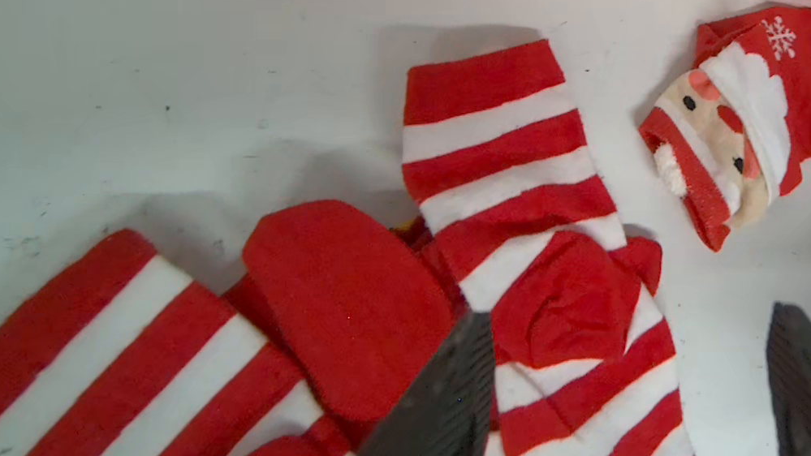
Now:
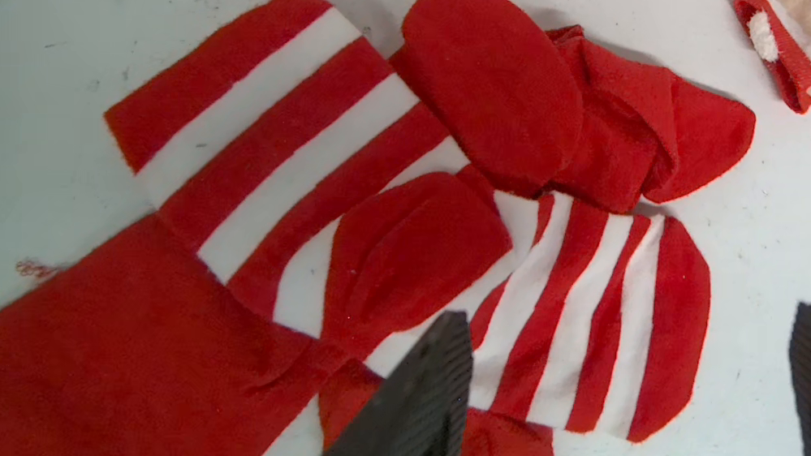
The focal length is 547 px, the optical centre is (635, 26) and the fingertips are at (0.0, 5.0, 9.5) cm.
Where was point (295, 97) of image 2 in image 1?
[116, 370]
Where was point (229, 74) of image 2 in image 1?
[35, 358]
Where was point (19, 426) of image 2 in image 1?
out of view
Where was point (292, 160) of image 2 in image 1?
[118, 442]
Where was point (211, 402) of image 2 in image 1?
out of view
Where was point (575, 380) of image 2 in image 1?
out of view
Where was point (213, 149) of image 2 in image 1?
[19, 453]
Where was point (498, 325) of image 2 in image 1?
out of view
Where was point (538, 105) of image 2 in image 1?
[398, 335]
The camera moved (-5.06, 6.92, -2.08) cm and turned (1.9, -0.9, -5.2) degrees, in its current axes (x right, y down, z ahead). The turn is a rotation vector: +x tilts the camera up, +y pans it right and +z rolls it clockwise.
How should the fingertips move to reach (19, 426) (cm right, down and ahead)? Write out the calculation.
Same point in image 1: out of view, so can't triangulate
Depth by eye ≈ 15.8 cm
Right of the camera ≈ -17.8 cm
Down from the camera ≈ 10.9 cm
Offset = (right, down, depth) − fingertips = (-17.8, 10.9, 15.8) − (0.0, 5.0, 9.5) = (-17.8, 5.9, 6.3) cm
If I closed now, would that point be between the fingertips? no
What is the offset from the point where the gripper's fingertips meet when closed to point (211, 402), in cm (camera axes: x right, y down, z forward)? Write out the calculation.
Same point in image 1: out of view, so can't triangulate
Depth by eye ≈ 17.1 cm
Right of the camera ≈ -13.3 cm
Down from the camera ≈ 11.0 cm
Offset = (right, down, depth) − fingertips = (-13.3, 11.0, 17.1) − (0.0, 5.0, 9.5) = (-13.3, 6.0, 7.6) cm
If I closed now, would that point be between the fingertips? no
